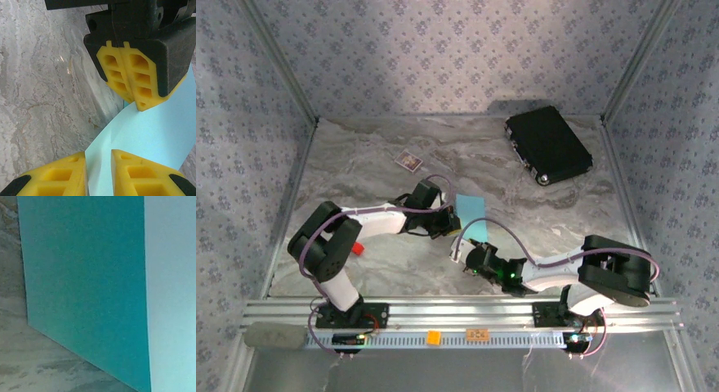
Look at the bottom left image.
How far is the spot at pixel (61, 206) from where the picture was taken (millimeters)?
80 millimeters

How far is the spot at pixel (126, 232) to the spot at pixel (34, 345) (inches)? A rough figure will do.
2 inches

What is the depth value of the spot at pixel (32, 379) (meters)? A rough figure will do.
0.11 meters

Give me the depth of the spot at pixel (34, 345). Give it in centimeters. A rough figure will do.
10 centimeters

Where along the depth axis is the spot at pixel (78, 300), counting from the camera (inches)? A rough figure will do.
3 inches

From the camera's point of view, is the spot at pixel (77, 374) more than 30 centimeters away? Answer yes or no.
No

